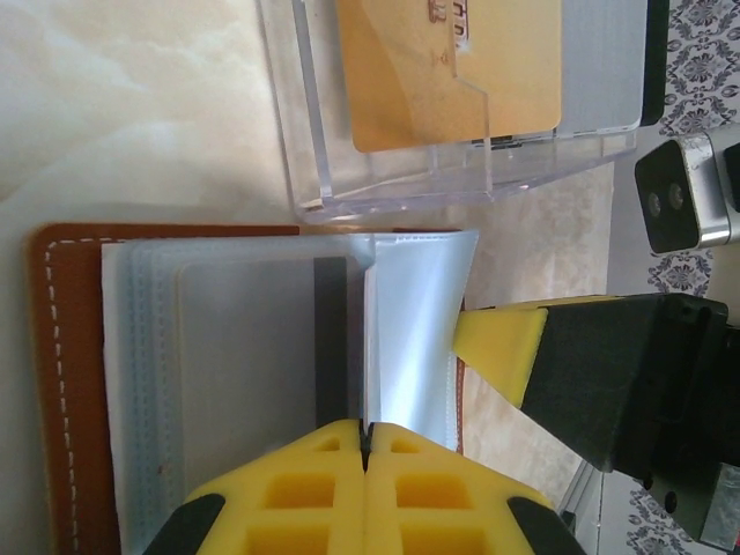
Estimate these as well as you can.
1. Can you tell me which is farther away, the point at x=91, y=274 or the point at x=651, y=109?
point at x=651, y=109
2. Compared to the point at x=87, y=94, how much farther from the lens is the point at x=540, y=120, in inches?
1.5
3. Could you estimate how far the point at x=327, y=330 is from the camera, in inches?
4.6
